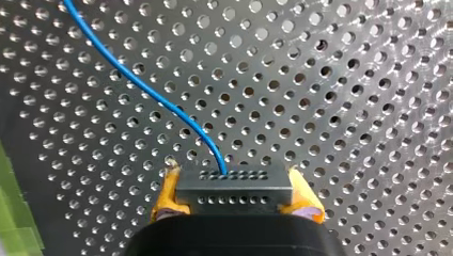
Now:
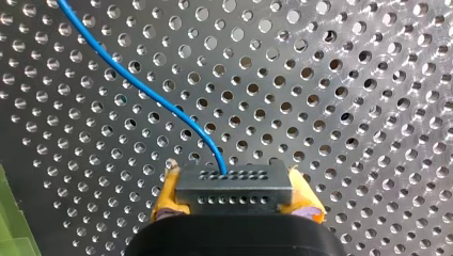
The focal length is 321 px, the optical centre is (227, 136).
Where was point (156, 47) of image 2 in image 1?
[160, 51]
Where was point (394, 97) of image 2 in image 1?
[380, 102]
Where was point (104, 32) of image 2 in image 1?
[111, 36]
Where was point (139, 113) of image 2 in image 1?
[141, 112]
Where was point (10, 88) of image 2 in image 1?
[20, 85]
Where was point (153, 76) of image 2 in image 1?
[156, 77]
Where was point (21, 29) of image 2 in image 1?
[34, 31]
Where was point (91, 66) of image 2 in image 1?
[98, 67]
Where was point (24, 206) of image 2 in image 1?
[28, 197]
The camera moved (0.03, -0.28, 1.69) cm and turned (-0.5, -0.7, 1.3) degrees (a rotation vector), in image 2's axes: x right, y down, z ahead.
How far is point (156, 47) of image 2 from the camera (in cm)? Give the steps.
Same point in image 1: (160, 51)
Lens distortion: small
Without the rotation = (160, 51) rotated by (0.5, 0.7, -1.3) degrees = (162, 50)
Shift in x = 162 - 156 = 6 px, too small to triangulate
Depth by eye ~ 23.5 cm
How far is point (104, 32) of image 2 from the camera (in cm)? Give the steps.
Same point in image 1: (111, 36)
Lens distortion: small
Without the rotation = (111, 36) rotated by (0.5, 0.7, -1.3) degrees = (113, 36)
Shift in x = 113 - 104 = 9 px, too small to triangulate
Depth by eye ~ 23.6 cm
